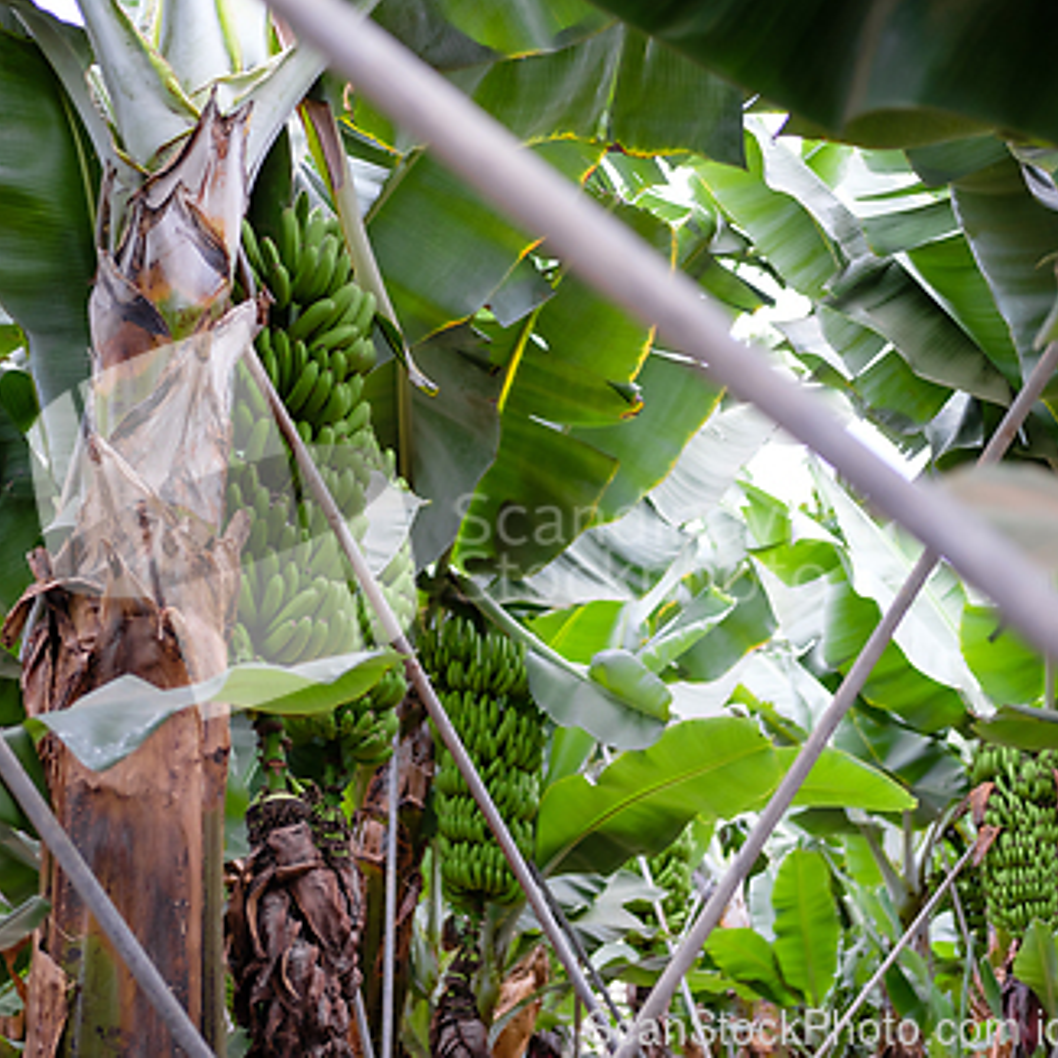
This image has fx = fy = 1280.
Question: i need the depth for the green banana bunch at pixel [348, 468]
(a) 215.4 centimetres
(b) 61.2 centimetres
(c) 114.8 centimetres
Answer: a

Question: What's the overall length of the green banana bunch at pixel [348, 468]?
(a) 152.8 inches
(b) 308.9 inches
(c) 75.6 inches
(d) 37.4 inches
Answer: d

